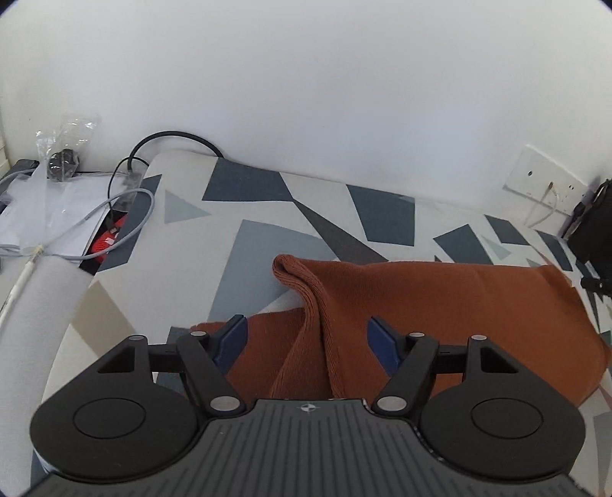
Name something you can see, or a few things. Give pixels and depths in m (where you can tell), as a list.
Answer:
- patterned table [252, 245]: 0.282 m
- rust-brown garment [440, 306]
- plastic bag [61, 161]

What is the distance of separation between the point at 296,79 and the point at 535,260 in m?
0.482

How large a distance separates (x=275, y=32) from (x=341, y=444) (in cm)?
35.9

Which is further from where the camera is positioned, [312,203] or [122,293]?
[312,203]

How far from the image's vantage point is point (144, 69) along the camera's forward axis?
0.848ft

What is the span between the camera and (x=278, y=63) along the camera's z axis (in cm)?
28.3

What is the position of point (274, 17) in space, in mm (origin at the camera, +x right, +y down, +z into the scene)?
(-37, -266, 240)

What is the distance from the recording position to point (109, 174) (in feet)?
1.030

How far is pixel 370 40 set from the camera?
265mm

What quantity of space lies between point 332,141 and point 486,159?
26.1 cm

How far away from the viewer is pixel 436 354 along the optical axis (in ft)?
0.289

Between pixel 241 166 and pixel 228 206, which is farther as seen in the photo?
pixel 241 166

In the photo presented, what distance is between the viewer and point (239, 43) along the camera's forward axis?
0.258m

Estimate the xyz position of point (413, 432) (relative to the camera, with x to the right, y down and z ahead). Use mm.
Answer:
(23, 38, 50)

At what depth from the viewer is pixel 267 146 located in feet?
1.186

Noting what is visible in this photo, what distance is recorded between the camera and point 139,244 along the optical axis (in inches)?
10.05

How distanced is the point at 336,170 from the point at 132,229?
10.90 inches

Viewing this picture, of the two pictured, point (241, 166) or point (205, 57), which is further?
point (241, 166)
